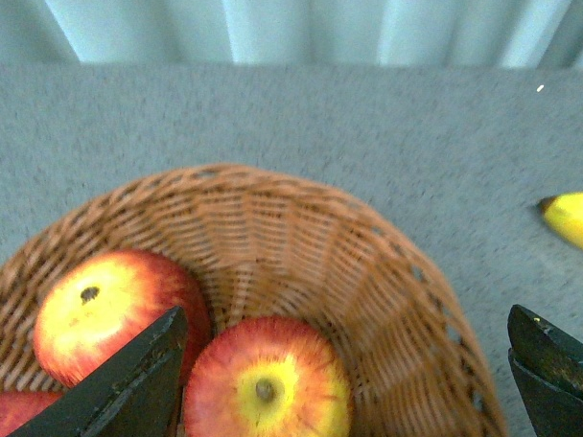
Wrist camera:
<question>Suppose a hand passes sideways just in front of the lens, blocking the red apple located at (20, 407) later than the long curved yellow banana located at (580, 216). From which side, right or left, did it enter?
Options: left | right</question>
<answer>right</answer>
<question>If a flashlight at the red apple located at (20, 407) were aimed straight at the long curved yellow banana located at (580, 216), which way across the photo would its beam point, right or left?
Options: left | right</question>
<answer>right</answer>
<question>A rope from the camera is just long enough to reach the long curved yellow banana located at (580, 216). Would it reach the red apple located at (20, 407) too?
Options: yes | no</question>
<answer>yes</answer>
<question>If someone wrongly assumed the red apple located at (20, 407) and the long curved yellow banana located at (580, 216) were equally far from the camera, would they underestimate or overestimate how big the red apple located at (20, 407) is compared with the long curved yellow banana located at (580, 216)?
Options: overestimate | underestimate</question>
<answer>overestimate</answer>
